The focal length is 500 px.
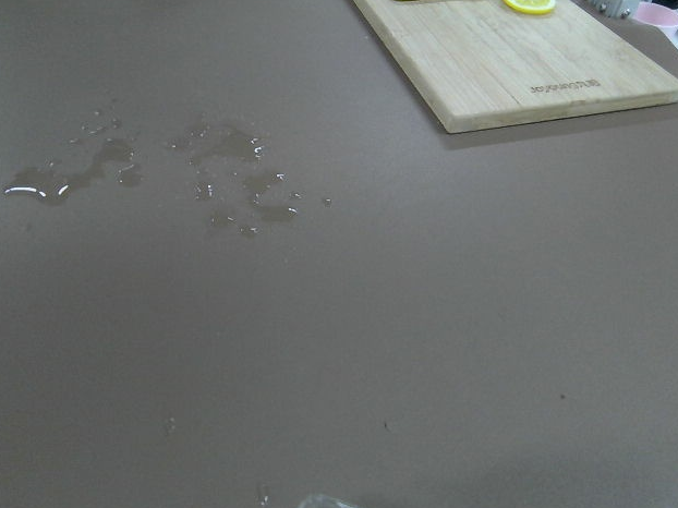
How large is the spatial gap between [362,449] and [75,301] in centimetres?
18.0

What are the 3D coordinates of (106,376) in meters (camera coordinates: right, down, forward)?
(-0.119, 0.063, 0.259)

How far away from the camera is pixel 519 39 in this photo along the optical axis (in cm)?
49.9

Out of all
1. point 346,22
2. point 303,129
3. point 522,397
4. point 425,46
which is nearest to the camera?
point 522,397

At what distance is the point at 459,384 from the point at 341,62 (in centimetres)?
33.8

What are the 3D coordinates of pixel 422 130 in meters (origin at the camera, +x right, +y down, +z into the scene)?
(0.069, -0.102, 0.416)

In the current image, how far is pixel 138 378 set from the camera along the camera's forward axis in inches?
10.19

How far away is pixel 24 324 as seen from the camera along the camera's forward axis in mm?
276

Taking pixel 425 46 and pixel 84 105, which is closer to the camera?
pixel 84 105

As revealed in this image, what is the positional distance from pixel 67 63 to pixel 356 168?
29.1cm

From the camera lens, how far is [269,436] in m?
0.243

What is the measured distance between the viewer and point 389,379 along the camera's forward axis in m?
0.266

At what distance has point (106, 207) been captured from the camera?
0.338 m

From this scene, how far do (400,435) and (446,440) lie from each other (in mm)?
22

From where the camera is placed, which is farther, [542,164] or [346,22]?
[346,22]

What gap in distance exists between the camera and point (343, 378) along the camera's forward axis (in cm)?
26.5

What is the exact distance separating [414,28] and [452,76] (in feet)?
0.307

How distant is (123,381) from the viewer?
0.257m

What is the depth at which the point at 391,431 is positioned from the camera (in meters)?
0.248

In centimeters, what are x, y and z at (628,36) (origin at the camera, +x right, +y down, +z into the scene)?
(31.6, -23.7, 54.4)

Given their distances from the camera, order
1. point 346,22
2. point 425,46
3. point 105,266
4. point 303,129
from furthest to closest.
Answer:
1. point 346,22
2. point 425,46
3. point 303,129
4. point 105,266

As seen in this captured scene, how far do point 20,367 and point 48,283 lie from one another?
55mm

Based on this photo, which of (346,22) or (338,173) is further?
(346,22)
